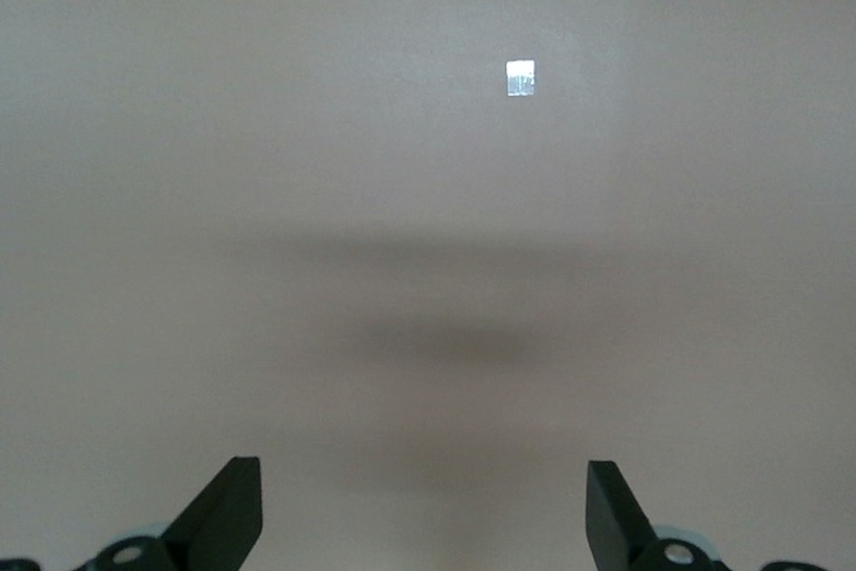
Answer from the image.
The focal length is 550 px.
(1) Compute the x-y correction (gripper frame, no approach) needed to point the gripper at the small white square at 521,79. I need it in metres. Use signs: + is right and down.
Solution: 0.065, -0.199
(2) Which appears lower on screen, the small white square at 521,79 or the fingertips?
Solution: the fingertips
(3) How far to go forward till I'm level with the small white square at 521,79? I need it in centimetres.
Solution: 36.0
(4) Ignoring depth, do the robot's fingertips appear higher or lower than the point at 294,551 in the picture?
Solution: higher
